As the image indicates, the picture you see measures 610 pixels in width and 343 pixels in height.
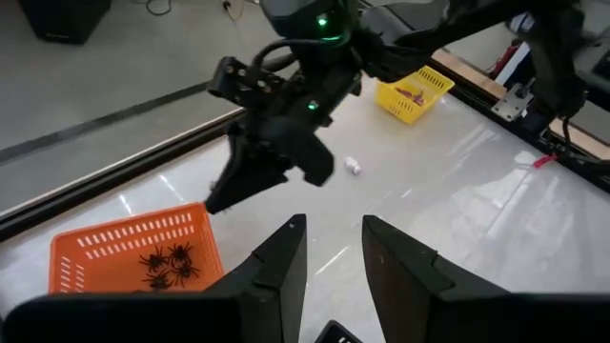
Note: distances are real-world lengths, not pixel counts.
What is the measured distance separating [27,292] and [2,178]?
1369mm

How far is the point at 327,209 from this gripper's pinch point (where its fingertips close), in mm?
358

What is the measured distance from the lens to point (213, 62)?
211.8 cm

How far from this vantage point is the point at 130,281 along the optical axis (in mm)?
348

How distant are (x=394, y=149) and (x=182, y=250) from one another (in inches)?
15.71

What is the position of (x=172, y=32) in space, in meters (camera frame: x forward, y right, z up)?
(2.243, -0.993, 1.039)

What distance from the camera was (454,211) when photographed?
0.508 m

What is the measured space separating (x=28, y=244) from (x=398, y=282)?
0.457m

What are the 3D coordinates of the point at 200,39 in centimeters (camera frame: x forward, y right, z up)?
(224.7, -78.4, 99.0)

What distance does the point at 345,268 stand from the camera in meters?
0.412

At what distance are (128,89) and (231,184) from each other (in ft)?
6.098

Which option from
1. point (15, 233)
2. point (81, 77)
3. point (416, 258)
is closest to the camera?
point (416, 258)

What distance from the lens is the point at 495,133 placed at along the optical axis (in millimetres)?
669

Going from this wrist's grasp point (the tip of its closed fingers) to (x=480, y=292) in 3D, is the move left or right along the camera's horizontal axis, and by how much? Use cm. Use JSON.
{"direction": "right", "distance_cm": 2.3}

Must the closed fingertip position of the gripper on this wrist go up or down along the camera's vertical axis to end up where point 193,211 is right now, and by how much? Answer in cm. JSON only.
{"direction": "down", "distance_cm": 2.6}

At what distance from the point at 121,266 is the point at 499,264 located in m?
0.516

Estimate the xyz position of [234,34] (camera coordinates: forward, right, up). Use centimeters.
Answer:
(237.8, -56.3, 108.3)

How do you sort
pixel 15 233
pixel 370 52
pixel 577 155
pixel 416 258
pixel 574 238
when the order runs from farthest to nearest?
pixel 577 155 > pixel 574 238 > pixel 15 233 > pixel 370 52 > pixel 416 258

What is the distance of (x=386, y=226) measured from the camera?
0.095 m

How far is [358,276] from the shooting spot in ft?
1.338

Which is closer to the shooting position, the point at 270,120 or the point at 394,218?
the point at 270,120

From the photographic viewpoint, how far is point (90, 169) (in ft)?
4.560

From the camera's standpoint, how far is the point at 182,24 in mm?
2332

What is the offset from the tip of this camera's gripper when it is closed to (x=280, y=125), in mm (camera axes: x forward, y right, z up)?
(117, -30, 55)

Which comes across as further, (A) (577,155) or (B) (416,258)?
(A) (577,155)

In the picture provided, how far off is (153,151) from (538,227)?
0.638 m
